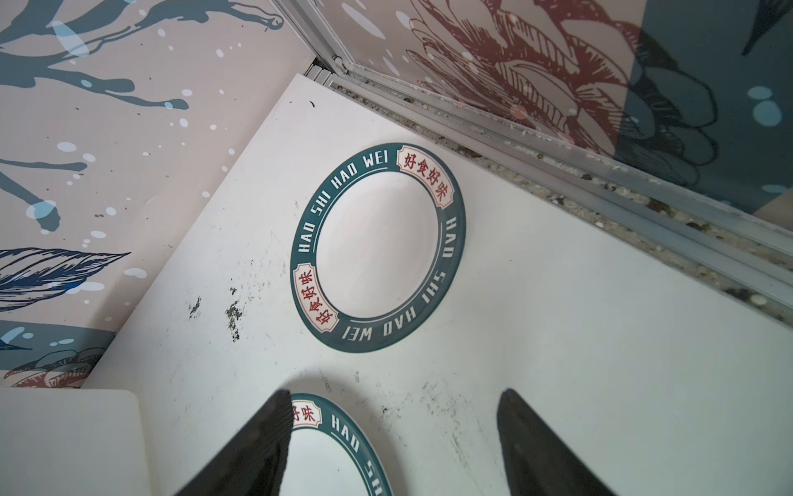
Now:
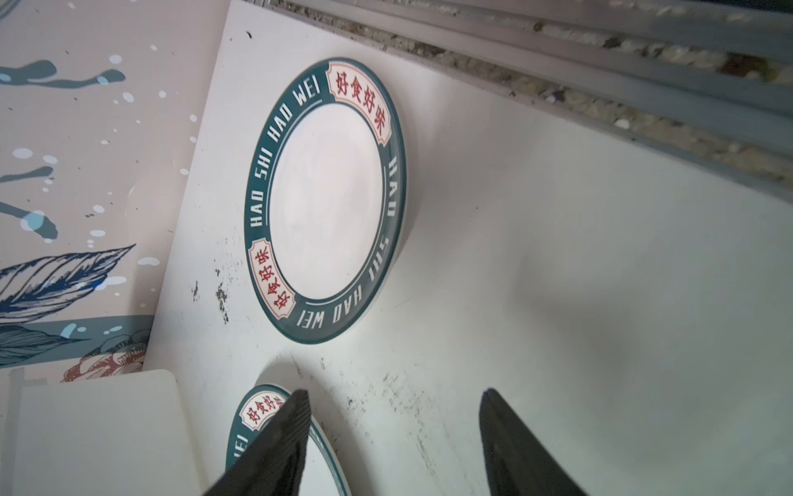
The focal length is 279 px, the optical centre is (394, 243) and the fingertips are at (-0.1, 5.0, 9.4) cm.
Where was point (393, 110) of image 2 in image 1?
[457, 187]
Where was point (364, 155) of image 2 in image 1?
[420, 213]
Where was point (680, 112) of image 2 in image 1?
[630, 223]
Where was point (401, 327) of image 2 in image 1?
[445, 342]
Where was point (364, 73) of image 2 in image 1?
[434, 159]
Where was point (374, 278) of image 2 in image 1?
[430, 301]
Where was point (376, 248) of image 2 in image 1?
[430, 279]
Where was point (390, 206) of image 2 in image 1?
[446, 250]
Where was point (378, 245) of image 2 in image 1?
[432, 277]
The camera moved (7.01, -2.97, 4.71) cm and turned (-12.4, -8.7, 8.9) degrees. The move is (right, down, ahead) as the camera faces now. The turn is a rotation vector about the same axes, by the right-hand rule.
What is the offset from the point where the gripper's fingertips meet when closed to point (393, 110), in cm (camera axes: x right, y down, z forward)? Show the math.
Match in image 1: (457, 187)
Lens distortion: small
Without the rotation = (457, 187) rotated by (12.4, 8.7, -8.9) degrees = (494, 102)
Shift in x = 494 - 393 = 101 px
Pixels from centre = 494 - 394 = 100 px
Depth = (focal length * move right - pixels from centre * move ahead) / shift = (279 * 7.01 - 100 * 4.71) / 101 = (1955.79 - 471) / 101 = 1484.79 / 101 = 14.7 cm
Right of the camera ~ -0.1 cm
Down from the camera ~ -6.6 cm
Offset = (right, down, depth) - fingertips = (-0.1, -6.6, 14.7) - (-0.1, 5.0, 9.4) = (0.0, -11.6, 5.3) cm
Would closing now pinch that exact spot? no
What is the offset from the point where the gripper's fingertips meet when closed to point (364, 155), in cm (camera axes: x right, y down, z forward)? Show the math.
Match in image 1: (420, 213)
Lens distortion: small
Without the rotation = (420, 213) rotated by (12.4, 8.7, -8.9) degrees = (456, 140)
Shift in x = 456 - 364 = 92 px
Pixels from centre = 456 - 394 = 62 px
Depth = (focal length * move right - pixels from centre * move ahead) / shift = (279 * 7.01 - 62 * 4.71) / 92 = (1955.79 - 292.02) / 92 = 1663.77 / 92 = 18.1 cm
Right of the camera ~ -2.0 cm
Down from the camera ~ -5.4 cm
Offset = (right, down, depth) - fingertips = (-2.0, -5.4, 18.1) - (-0.1, 5.0, 9.4) = (-1.9, -10.4, 8.7) cm
Would closing now pinch that exact spot? no
